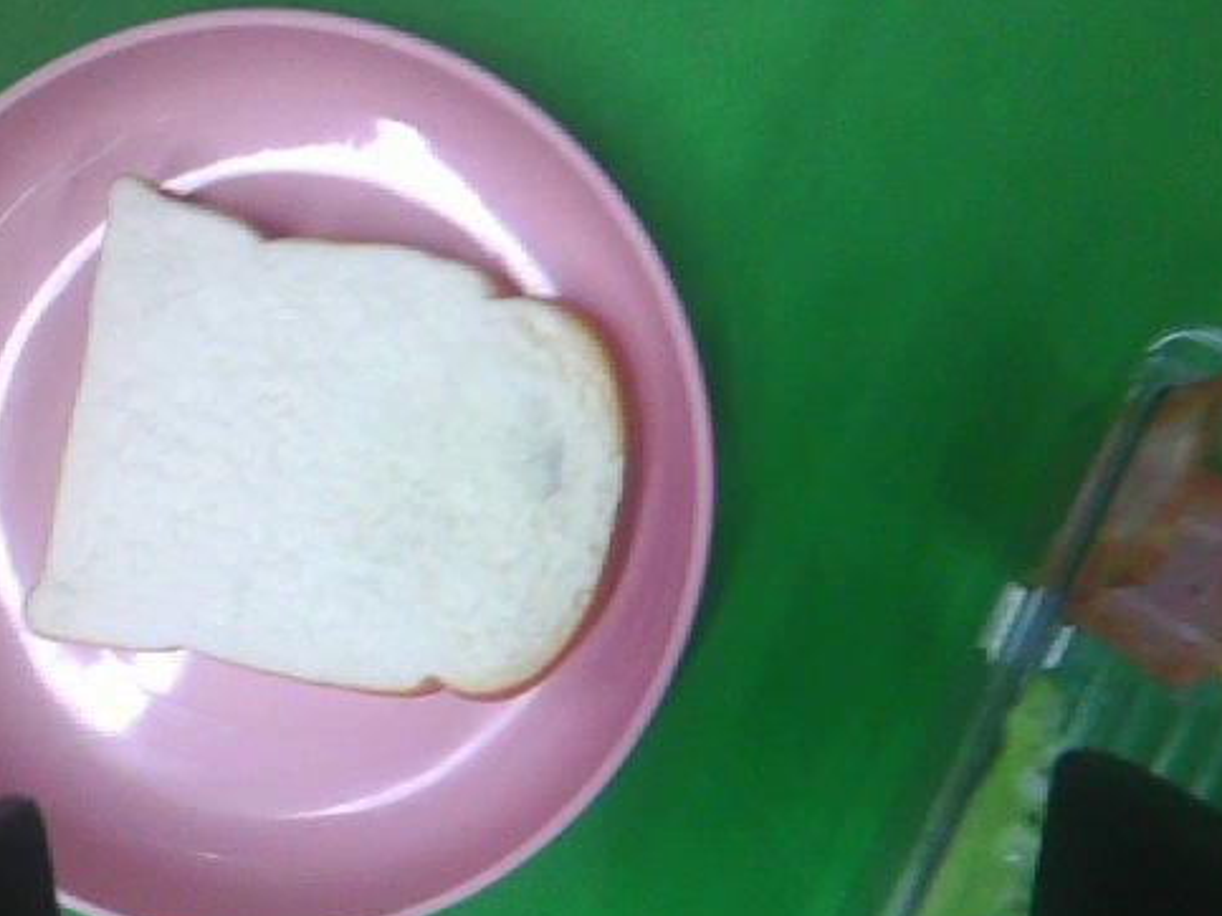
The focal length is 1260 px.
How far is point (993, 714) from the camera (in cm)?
26.7
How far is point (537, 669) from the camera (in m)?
0.292
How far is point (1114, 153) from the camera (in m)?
0.301
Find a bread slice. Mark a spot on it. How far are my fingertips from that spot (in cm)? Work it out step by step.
Where the fingertips would meet: at (522, 868), depth ≈ 12.0 cm
Bread slice: at (345, 464), depth ≈ 28.5 cm
Forward = object depth - fingertip depth = 28.5 - 12.0 = 16.5 cm
Right of the fingertips ≈ -4.0 cm
Down from the fingertips ≈ -4.8 cm
Straight-line distance = √(forward² + right² + down²) = √(16.5² + (-4.0)² + (-4.8)²) = 17.6 cm
